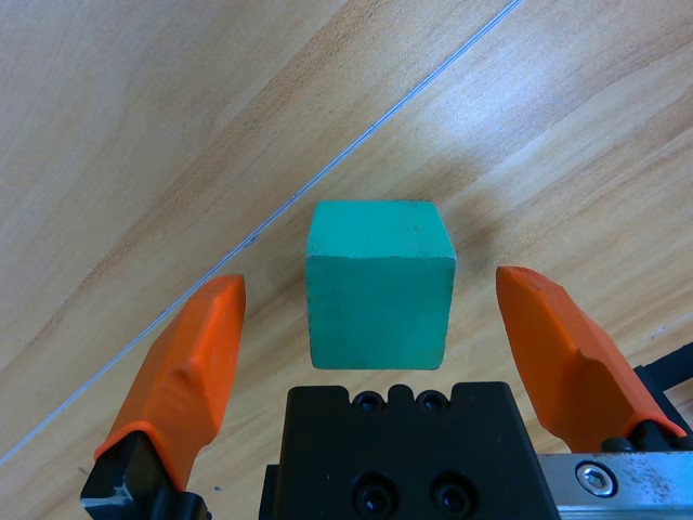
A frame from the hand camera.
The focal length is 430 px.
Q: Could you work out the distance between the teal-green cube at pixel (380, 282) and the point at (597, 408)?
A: about 0.059 m
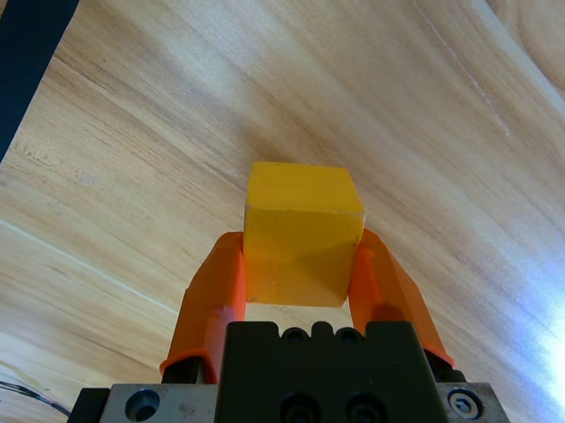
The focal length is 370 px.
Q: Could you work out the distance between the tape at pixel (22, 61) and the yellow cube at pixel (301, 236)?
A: about 0.133 m
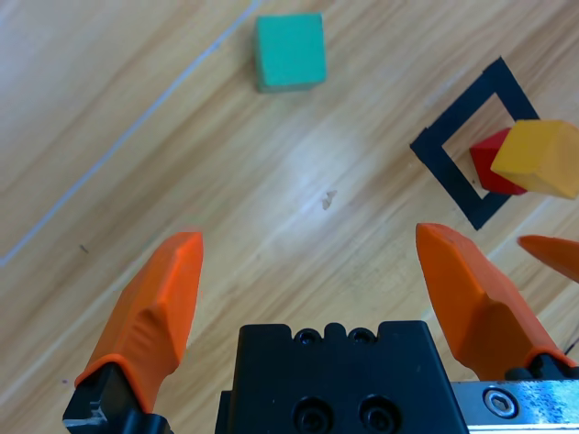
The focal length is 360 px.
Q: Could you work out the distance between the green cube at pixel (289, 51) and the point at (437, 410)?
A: about 0.210 m
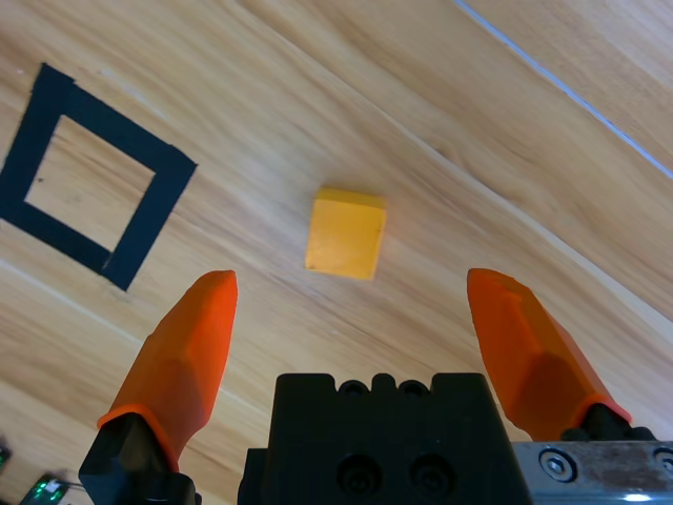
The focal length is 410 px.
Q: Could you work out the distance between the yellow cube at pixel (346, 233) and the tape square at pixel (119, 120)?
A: about 0.153 m
